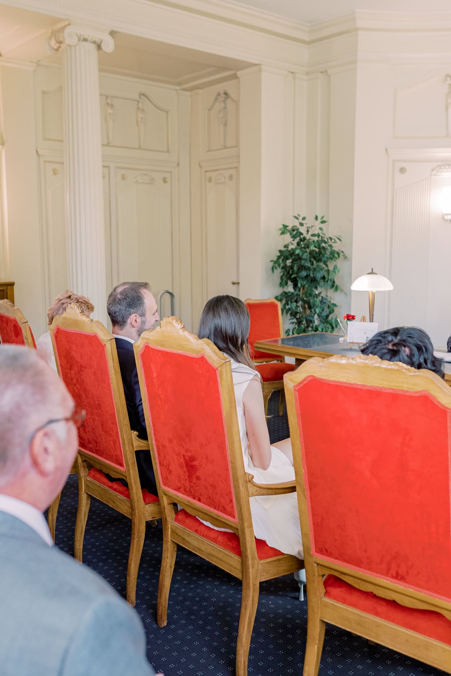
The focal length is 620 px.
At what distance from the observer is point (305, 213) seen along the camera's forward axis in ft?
24.0

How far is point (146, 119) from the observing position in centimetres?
763

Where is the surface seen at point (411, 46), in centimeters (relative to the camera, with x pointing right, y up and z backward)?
(195, 306, -650)

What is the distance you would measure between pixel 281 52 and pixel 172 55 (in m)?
1.26

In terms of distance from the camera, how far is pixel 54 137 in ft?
22.4

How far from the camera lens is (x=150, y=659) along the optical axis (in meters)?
2.22

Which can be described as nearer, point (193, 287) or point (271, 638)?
point (271, 638)

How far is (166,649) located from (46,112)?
6.00m

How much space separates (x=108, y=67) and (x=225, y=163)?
1711mm

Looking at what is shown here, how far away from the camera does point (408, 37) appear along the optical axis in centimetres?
649

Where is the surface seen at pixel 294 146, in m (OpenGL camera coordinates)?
(0.80, 2.22, -7.21)

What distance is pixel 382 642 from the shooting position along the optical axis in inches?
67.9

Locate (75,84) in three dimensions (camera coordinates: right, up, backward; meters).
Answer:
(-1.30, 2.19, -5.38)

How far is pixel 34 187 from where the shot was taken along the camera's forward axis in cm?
680

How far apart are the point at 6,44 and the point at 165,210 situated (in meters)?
2.70

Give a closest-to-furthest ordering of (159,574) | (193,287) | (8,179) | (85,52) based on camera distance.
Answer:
(159,574) < (85,52) < (8,179) < (193,287)

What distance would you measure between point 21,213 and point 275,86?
10.2 ft

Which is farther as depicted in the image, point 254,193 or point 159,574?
point 254,193

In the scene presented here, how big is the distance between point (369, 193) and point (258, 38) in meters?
2.03

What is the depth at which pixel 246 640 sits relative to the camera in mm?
2049

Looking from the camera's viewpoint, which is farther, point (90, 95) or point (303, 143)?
point (303, 143)

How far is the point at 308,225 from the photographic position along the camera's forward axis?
723 centimetres

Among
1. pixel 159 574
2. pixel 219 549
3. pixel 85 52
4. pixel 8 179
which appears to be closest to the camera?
pixel 219 549
